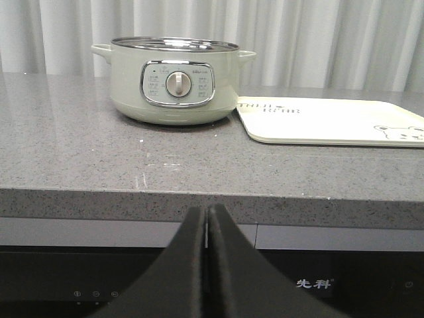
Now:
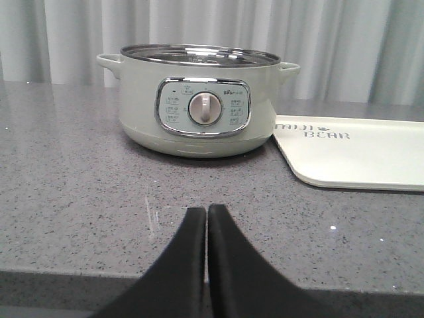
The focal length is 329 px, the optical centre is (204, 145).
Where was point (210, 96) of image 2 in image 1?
[182, 74]
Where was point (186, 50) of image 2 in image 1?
[164, 41]
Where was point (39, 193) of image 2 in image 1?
[52, 148]
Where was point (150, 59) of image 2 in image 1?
[135, 47]
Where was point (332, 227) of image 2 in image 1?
[269, 165]
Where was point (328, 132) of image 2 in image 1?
[283, 109]
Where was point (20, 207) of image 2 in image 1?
[40, 155]
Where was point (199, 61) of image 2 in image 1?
[175, 48]
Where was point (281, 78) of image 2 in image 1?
[240, 62]
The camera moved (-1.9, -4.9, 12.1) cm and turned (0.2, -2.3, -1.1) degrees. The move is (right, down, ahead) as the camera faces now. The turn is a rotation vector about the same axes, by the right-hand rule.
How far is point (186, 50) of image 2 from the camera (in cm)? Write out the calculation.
In image 1: (164, 41)
Lens distortion: small
Corrected for the turn = (164, 41) rotated by (-0.2, 2.3, 1.1) degrees = (179, 42)
Shift in y = 42 − 50 = -8 px, too small to triangulate
Depth ≈ 58.9 cm
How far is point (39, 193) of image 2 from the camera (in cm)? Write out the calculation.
In image 1: (52, 148)
Lens distortion: small
Corrected for the turn = (52, 148) rotated by (-0.2, 2.3, 1.1) degrees = (68, 146)
Shift in y = 146 − 193 = -47 px
Pixels from centre = 146 − 145 = 1 px
Depth = (focal length × move down − pixels from centre × move ahead) ÷ shift = (329 × (-4.9) − 1 × 12.1) ÷ (-47) = (-1612.1 − 12.1) ÷ (-47) = -1624.2 ÷ (-47) = 34.6 cm
